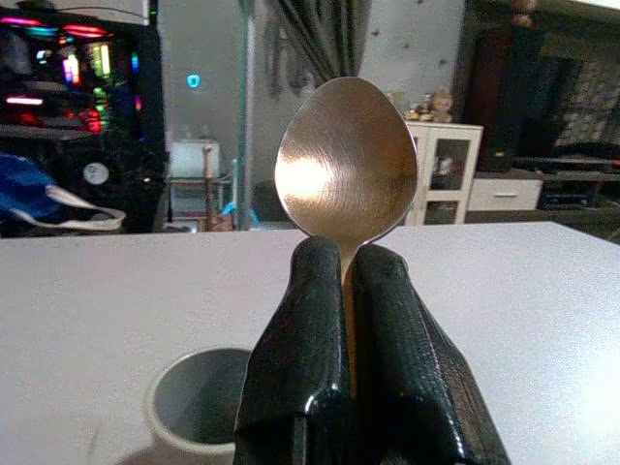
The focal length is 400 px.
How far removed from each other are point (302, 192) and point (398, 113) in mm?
40

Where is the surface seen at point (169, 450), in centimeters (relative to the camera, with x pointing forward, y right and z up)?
(18.9, -6.9, -10.5)

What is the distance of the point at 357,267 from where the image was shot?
3.60 inches

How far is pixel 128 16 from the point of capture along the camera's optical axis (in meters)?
1.09

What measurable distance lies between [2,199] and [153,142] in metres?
0.43

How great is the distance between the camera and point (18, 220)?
2.370 ft

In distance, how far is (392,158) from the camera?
0.13 meters

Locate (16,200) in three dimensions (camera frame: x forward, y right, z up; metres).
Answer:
(0.747, -0.564, 0.060)

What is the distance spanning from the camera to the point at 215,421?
0.26 m

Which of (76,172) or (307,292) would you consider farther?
(76,172)

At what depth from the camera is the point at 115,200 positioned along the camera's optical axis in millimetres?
906

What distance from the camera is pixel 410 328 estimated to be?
0.215ft

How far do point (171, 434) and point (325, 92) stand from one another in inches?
6.70

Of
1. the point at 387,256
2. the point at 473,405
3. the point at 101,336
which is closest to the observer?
the point at 473,405

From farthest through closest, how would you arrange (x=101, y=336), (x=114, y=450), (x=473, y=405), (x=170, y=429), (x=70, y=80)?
(x=70, y=80)
(x=101, y=336)
(x=114, y=450)
(x=170, y=429)
(x=473, y=405)

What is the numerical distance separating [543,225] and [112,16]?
1.22m

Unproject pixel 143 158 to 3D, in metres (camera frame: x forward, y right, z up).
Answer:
(1.078, -0.464, 0.200)

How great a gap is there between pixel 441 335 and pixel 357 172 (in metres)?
0.07

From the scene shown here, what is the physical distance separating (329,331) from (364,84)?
0.315ft

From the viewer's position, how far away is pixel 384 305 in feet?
0.23

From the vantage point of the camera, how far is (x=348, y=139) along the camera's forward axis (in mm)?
130

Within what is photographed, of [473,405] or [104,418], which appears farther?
[104,418]

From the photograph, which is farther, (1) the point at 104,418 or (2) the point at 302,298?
(1) the point at 104,418
